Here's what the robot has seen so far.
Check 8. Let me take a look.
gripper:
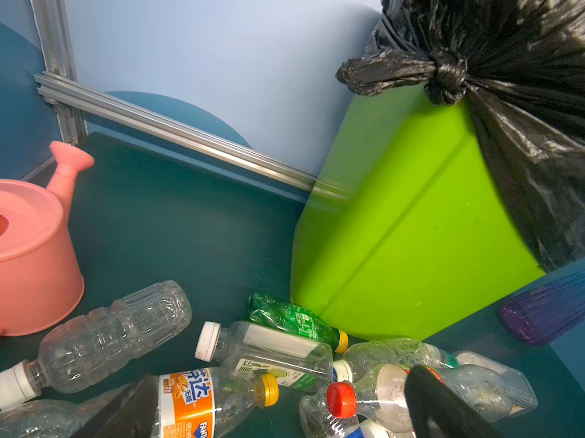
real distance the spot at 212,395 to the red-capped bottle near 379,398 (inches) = 6.6
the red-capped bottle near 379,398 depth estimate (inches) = 9.6
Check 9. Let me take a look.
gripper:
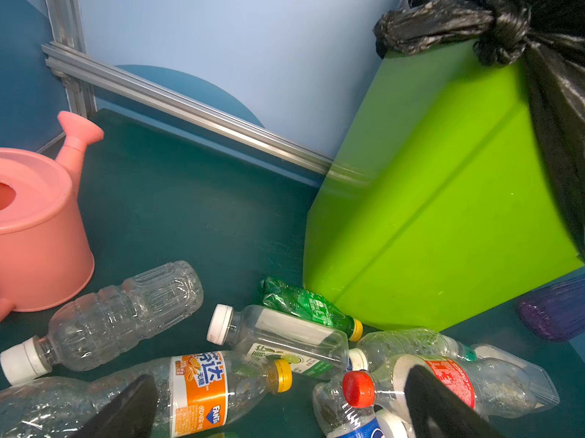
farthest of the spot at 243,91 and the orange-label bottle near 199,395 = spot at 243,91
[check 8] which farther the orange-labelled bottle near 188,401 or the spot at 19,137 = spot at 19,137
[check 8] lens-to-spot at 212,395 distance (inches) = 8.3
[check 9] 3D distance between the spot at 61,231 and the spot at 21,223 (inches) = 1.3
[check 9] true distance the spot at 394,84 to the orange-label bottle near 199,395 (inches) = 14.0
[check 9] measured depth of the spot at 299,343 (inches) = 10.1
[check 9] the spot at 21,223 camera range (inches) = 6.7
